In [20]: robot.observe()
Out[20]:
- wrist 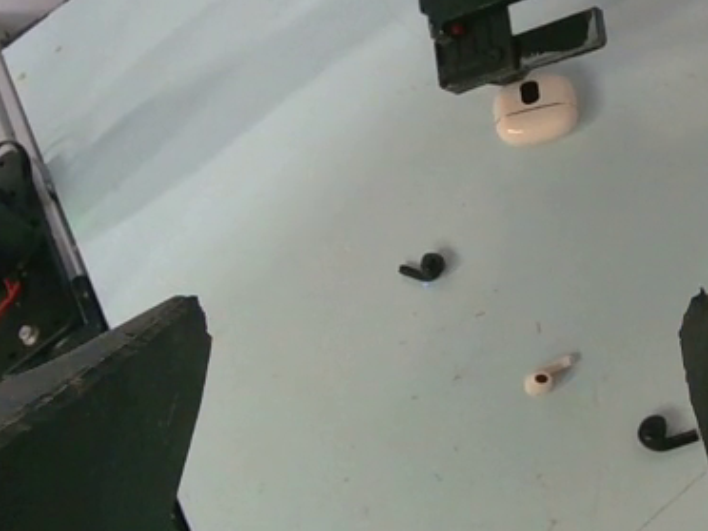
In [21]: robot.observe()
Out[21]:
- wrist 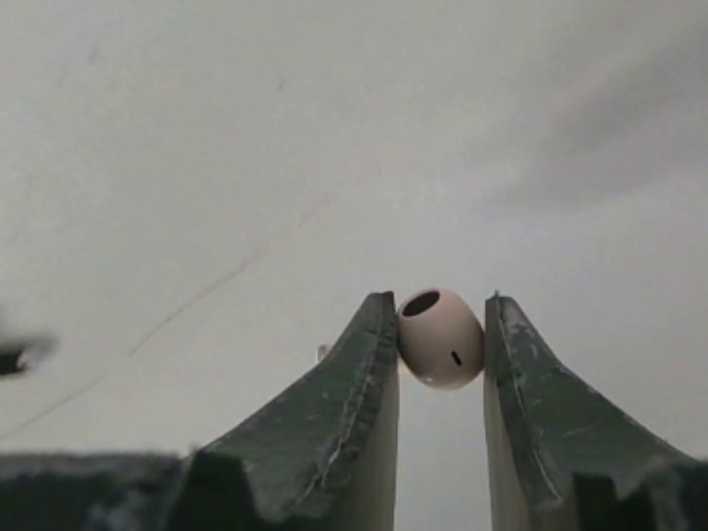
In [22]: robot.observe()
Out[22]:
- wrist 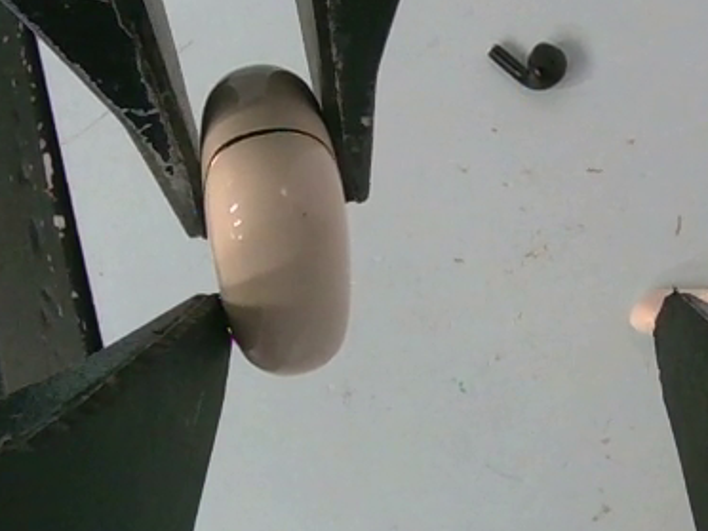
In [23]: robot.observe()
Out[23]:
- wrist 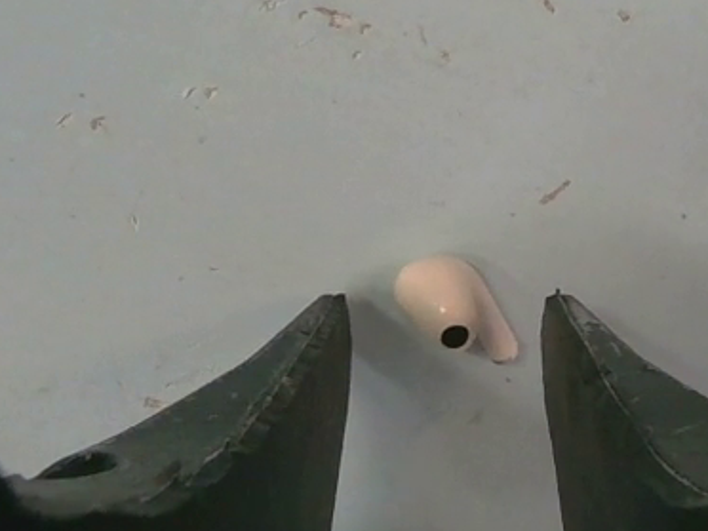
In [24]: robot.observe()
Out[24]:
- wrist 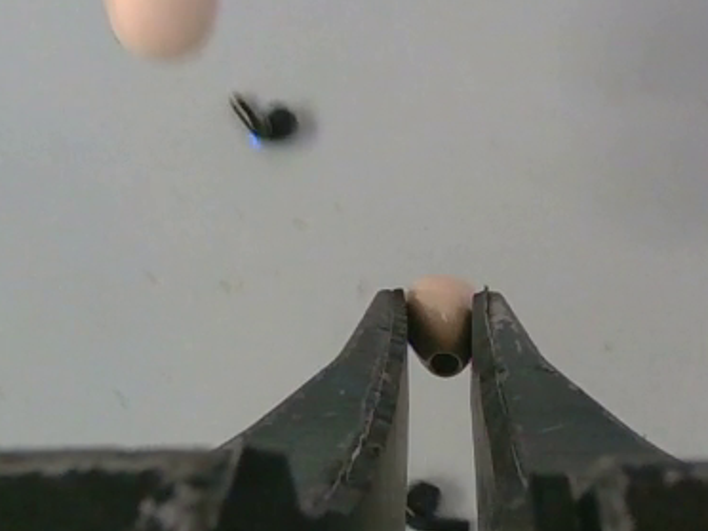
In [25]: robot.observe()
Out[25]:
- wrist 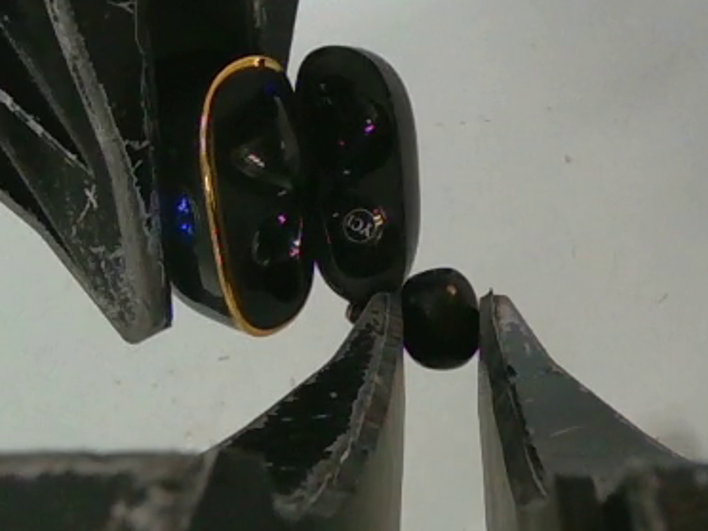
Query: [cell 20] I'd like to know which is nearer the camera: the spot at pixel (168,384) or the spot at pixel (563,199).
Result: spot at pixel (168,384)
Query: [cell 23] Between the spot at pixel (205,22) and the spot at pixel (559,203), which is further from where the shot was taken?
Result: spot at pixel (559,203)
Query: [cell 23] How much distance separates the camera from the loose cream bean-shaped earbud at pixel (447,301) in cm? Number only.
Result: 14.9
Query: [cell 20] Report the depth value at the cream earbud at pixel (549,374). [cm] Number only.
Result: 45.4
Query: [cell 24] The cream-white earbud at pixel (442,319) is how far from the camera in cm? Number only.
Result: 13.8
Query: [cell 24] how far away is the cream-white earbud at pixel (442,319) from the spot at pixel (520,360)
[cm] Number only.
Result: 3.1
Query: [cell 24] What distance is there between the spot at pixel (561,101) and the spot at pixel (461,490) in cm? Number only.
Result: 17.8
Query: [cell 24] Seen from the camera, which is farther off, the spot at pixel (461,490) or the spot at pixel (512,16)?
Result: spot at pixel (512,16)
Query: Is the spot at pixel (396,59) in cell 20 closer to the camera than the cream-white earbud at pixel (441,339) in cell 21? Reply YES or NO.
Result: NO.
